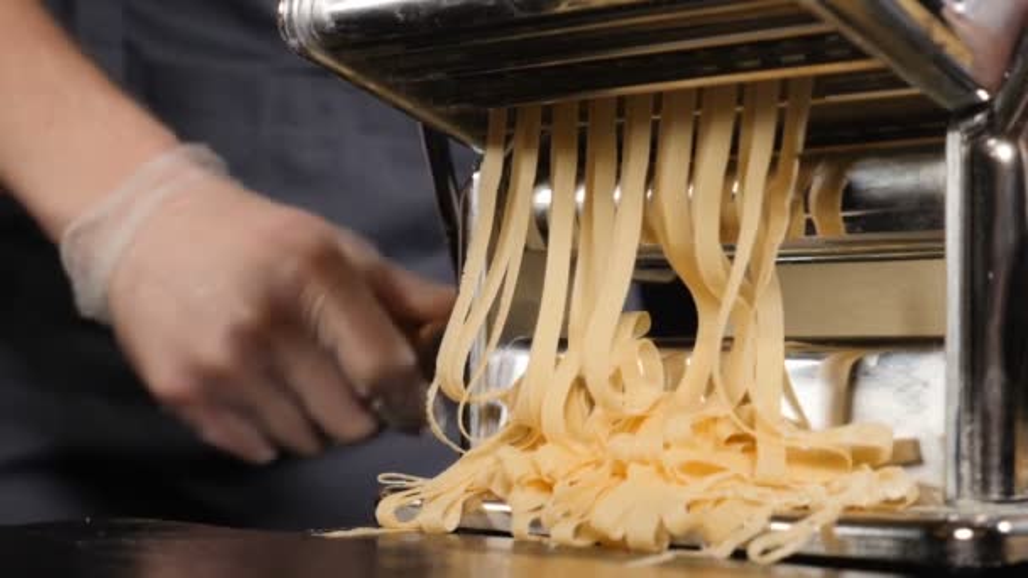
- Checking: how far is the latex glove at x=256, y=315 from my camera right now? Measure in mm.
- Around 732 millimetres
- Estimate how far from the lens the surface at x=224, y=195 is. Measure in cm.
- Around 75.4 centimetres
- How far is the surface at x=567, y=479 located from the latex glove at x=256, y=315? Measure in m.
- Around 0.187 metres
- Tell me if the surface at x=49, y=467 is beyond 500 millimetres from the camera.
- Yes
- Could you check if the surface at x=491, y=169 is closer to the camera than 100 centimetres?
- Yes
